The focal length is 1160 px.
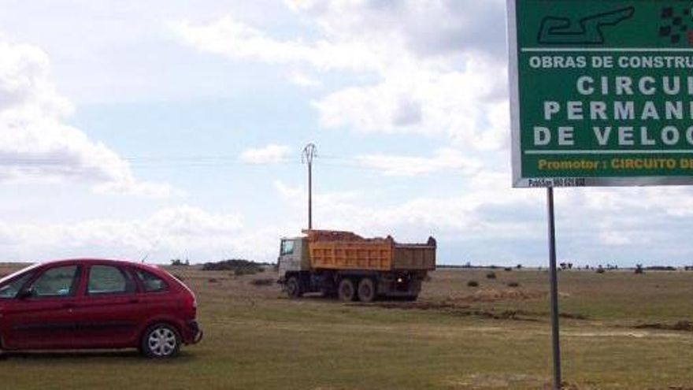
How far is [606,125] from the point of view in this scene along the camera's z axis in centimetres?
1319

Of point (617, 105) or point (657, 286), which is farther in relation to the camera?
point (657, 286)

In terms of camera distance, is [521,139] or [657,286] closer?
[521,139]

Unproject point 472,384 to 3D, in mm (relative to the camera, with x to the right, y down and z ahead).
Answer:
(1589, 2391, 14688)

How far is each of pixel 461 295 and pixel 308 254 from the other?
276 inches

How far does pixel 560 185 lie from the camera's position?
42.7 ft

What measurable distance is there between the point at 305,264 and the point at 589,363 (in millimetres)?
29744

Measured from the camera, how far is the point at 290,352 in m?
19.6

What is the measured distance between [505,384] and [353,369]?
115 inches

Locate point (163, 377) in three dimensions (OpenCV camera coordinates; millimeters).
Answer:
(-2484, 2478, 15750)

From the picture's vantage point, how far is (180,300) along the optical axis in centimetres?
1836

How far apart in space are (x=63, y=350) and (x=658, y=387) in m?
9.40

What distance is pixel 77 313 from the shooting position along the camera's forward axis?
17672 mm

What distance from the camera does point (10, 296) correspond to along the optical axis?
17625mm

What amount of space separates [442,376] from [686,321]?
18.6 metres

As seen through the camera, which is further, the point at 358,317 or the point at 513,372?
the point at 358,317

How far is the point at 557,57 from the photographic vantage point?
1299cm

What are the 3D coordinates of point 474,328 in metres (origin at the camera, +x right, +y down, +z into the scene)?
(3.09, 3.22, 28.08)

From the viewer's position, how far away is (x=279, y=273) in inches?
1945

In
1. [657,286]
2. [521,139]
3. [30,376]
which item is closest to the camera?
[521,139]

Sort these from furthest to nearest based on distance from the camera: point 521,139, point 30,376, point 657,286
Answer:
point 657,286
point 30,376
point 521,139

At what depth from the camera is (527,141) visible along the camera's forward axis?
42.4ft

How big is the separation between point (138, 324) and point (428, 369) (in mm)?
4621
